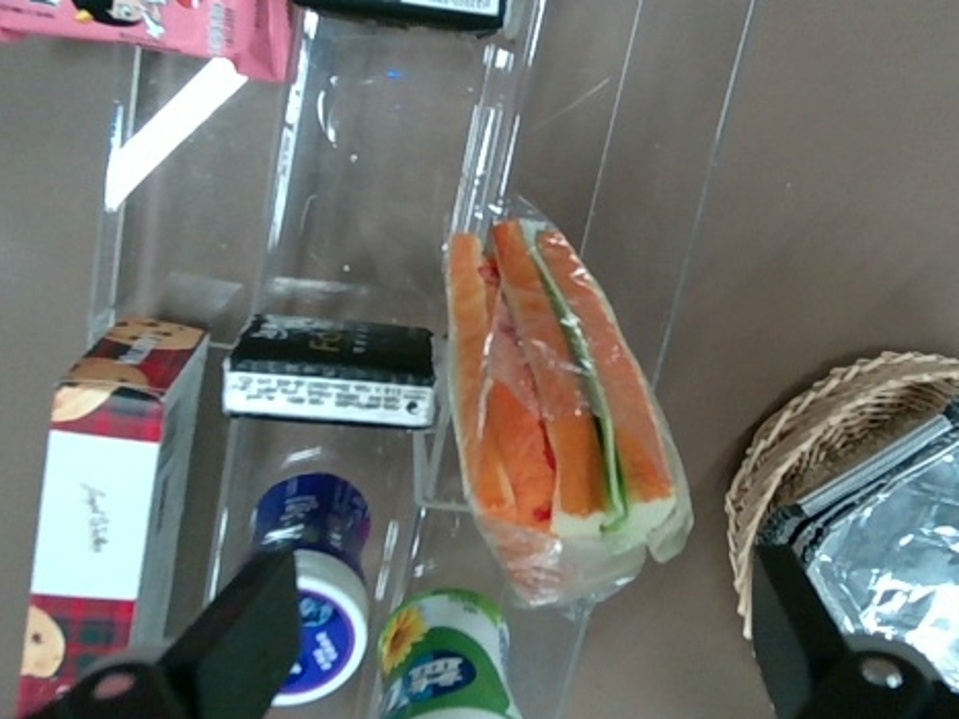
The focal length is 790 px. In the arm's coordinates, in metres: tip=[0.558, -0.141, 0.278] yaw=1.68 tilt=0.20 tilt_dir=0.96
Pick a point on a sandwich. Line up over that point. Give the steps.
Sandwich: at (555, 393)
Spot straight below the gripper: (514, 438)
Offset right in the image ≈ 0.013 m
Offset up in the image ≈ 0.007 m
Image right, in the arm's axes = (cos(yaw), sin(yaw)) = (cos(1.68), sin(1.68)) = (-0.109, 0.994)
Image up, in the arm's axes = (-sin(yaw), cos(yaw)) = (-0.994, -0.109)
Move = offset right · image right + offset up · image up = 0.013 · (-0.109, 0.994) + 0.007 · (-0.994, -0.109) = (-0.008, 0.012) m
New position = tip + move = (0.558, -0.141) + (-0.008, 0.012) = (0.550, -0.129) m
Length of the move = √((-0.008)² + 0.012²) = 0.014 m
Lined up to begin with (within 0.02 m)? 0.014 < 0.02, so yes
